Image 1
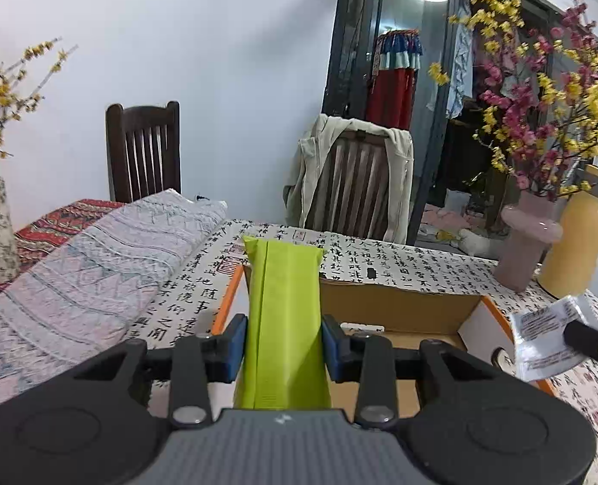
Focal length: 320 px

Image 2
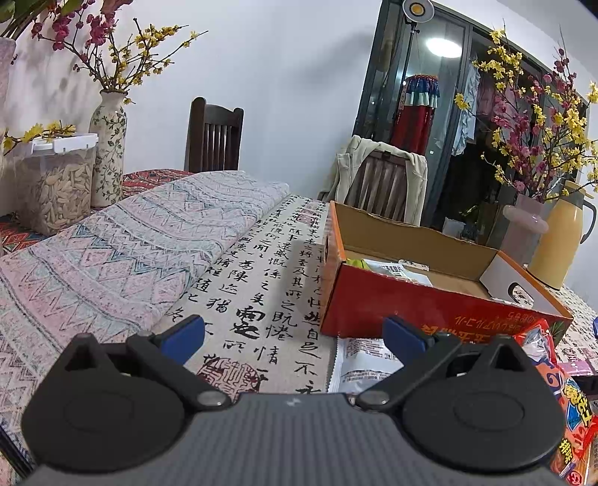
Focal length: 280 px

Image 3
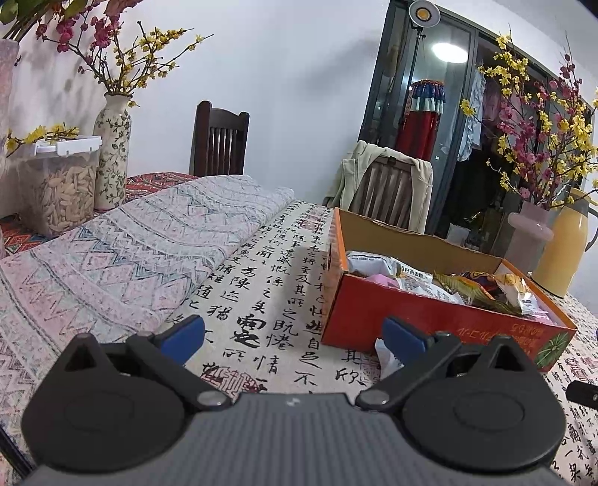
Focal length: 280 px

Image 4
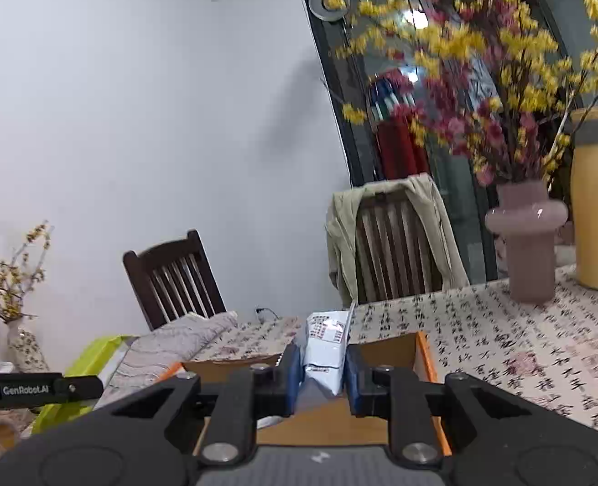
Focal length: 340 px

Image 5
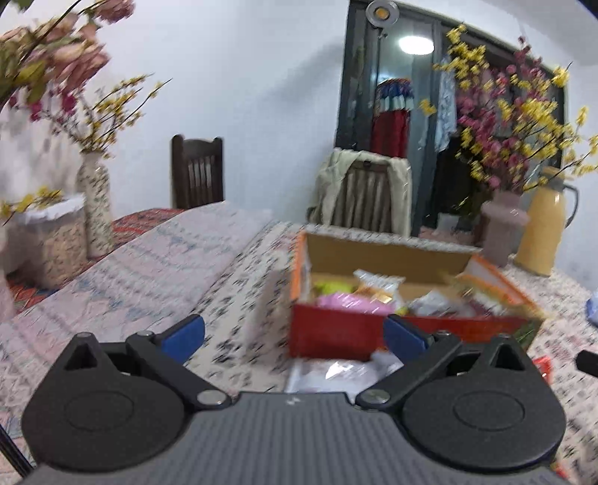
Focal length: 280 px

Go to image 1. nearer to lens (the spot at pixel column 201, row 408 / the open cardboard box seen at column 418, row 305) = The spot at pixel column 201, row 408.
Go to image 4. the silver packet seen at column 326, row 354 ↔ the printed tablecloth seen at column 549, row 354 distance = 0.4 metres.
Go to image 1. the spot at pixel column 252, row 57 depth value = 1.6 metres.
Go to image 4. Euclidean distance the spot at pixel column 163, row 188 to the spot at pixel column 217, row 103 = 0.8 metres.
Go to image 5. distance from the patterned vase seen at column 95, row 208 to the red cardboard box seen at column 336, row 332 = 0.4 metres.
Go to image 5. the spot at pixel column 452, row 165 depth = 2.9 metres.
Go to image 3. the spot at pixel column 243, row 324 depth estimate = 0.2 metres.
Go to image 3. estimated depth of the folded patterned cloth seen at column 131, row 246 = 0.3 metres.
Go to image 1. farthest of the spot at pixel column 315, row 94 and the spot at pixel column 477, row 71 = The spot at pixel column 477, row 71.
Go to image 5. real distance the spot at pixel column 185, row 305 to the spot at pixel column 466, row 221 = 3.8 metres.
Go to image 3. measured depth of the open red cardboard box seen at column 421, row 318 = 0.2 metres.
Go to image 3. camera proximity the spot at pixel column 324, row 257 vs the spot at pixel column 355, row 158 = The spot at pixel column 324, row 257.
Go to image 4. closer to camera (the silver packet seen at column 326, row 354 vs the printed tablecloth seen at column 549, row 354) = The silver packet.
